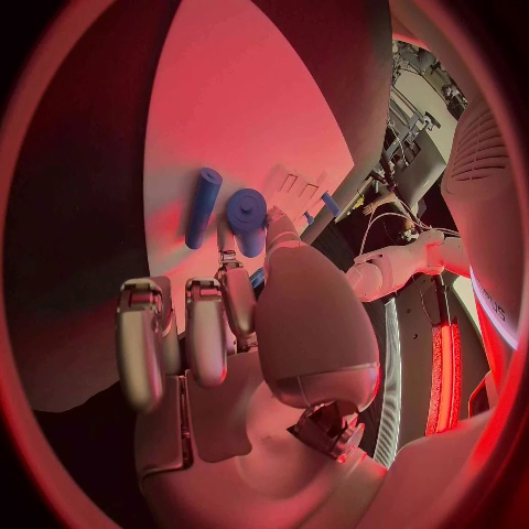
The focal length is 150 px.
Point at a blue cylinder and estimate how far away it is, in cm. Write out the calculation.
Location: (202, 205)
Endpoints: (190, 248), (212, 170)
Apparent size = √((212 − 190)² + (248 − 170)²) = 81 px
True size ≈ 4.9 cm
Distance from the camera = focal length × true size ÷ apparent size = 150 × 4.9 ÷ 81 = 9.1 cm
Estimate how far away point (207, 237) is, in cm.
13.4
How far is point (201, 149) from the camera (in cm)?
7.0
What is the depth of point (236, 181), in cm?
10.8
